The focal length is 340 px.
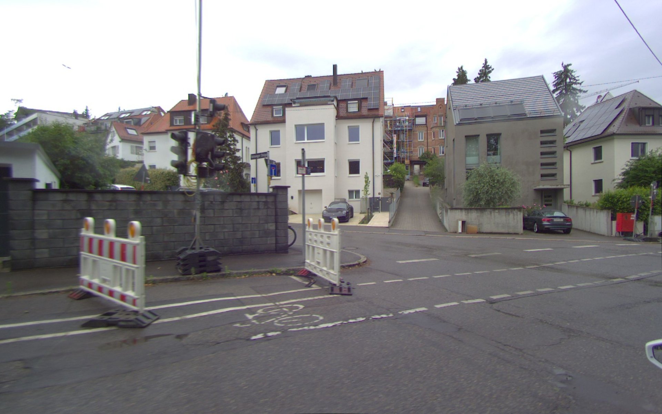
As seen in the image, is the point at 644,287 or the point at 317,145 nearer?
the point at 644,287

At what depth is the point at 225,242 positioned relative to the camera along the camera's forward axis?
9.45 m

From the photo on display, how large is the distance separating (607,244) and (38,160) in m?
19.9

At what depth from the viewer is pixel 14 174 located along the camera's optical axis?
817 cm

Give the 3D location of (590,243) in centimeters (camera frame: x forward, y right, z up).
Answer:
(1446, 1094, -137)

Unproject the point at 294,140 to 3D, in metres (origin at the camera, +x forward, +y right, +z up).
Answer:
(31.06, -3.58, 6.03)

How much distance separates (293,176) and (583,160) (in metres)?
28.5

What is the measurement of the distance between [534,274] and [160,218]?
925 centimetres

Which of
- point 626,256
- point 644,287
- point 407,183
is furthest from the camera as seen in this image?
point 407,183

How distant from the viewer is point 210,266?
7384 mm

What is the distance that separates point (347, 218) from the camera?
24.1 metres

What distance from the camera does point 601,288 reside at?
6.79 meters

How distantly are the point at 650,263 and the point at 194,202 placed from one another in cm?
1237

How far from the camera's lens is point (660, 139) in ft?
101

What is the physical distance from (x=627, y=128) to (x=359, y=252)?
33.4 meters

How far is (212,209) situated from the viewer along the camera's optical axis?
30.3 ft

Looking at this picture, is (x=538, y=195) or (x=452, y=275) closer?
(x=452, y=275)

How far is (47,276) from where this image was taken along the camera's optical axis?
6.80m

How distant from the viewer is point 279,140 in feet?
108

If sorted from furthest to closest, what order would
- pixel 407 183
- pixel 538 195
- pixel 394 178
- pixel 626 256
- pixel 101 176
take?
1. pixel 407 183
2. pixel 394 178
3. pixel 538 195
4. pixel 101 176
5. pixel 626 256

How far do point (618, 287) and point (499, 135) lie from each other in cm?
2303

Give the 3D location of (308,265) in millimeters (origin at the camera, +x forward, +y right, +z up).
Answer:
(7858, -593, -1248)

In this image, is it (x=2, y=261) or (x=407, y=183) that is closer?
(x=2, y=261)
